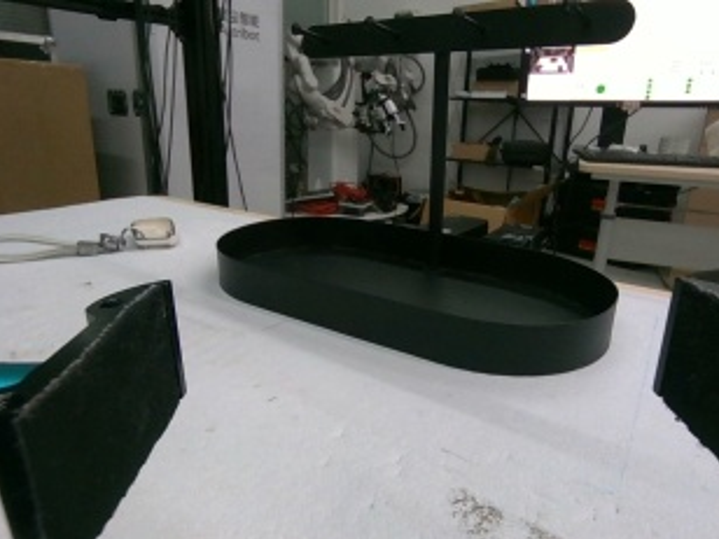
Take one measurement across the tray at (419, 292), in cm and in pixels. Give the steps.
Physical span ≈ 25.7 cm
Opposite edges: (217, 263), (612, 325)
Span in the image = √((612 - 217)² + (325 - 263)²) = 400 px
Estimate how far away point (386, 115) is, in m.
3.228
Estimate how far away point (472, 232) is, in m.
1.902
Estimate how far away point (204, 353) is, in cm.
28.4
